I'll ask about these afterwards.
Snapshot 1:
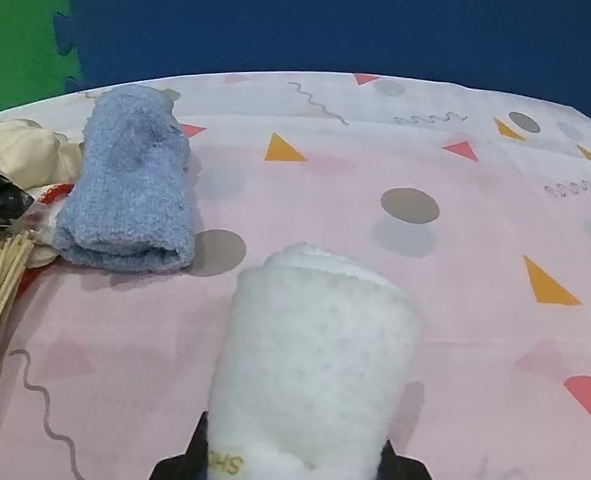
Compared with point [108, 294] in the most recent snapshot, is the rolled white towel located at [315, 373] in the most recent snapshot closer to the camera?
Yes
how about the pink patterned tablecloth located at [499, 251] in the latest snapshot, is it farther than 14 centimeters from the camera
Yes
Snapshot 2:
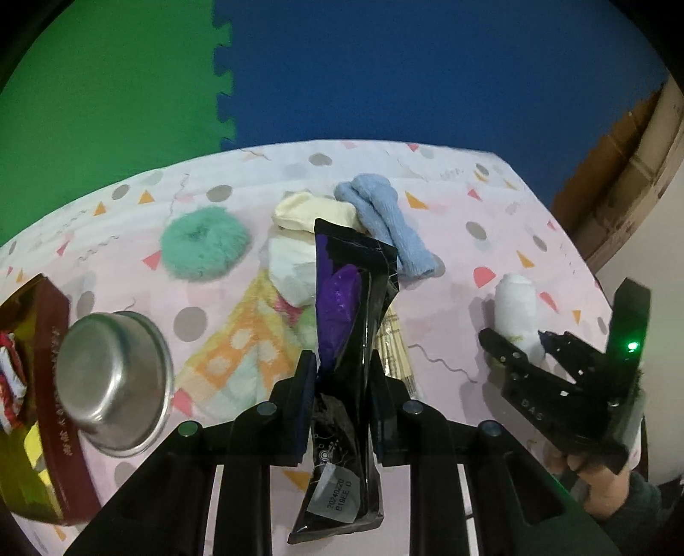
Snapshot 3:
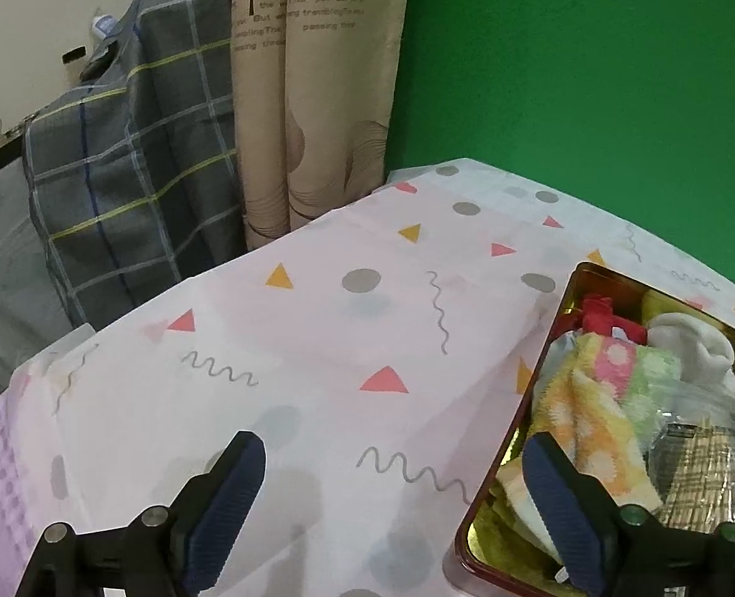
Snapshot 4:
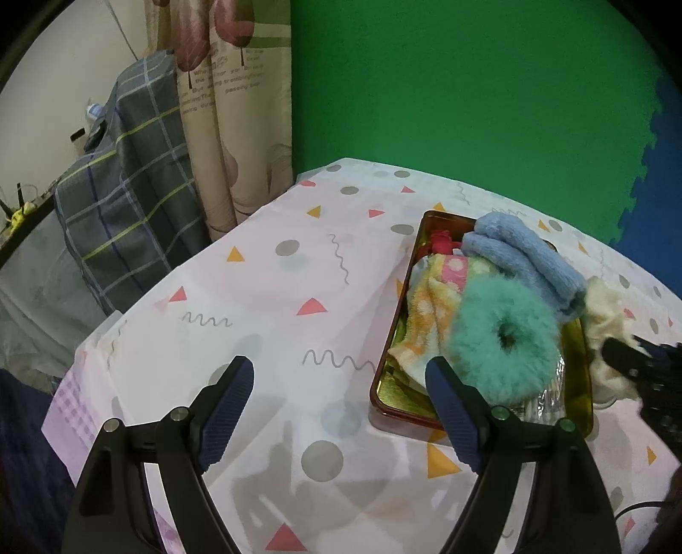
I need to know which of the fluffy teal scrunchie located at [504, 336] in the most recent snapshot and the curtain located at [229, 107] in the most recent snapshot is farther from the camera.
The curtain
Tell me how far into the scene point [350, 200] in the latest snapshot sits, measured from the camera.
40.3 centimeters
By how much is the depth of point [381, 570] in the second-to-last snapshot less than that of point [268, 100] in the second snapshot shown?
13.6 centimeters
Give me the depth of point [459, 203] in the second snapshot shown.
32.7 centimeters
